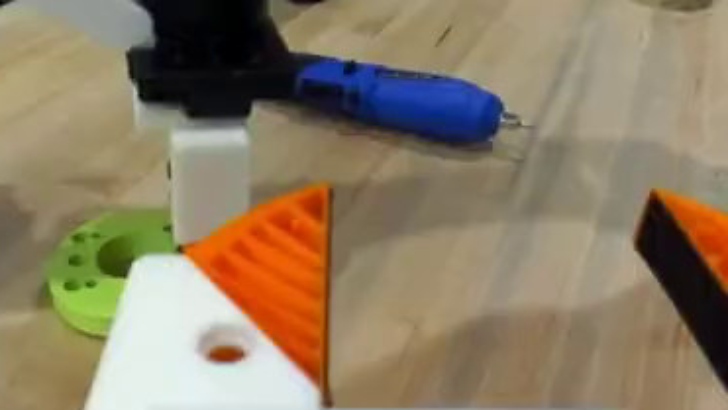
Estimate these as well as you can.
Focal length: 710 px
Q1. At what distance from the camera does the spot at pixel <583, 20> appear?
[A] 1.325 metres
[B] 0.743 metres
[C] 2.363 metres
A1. B

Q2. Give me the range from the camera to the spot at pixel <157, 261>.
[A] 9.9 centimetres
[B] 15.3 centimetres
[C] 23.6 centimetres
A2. B

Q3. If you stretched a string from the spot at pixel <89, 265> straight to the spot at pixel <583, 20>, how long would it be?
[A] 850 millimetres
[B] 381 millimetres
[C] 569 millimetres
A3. C

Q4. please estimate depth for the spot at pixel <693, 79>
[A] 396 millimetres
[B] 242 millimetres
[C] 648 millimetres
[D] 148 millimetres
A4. C

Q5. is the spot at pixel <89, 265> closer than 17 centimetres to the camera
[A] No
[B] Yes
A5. A

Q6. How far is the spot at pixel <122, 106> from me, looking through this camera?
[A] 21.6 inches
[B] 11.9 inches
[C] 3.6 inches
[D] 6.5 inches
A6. A

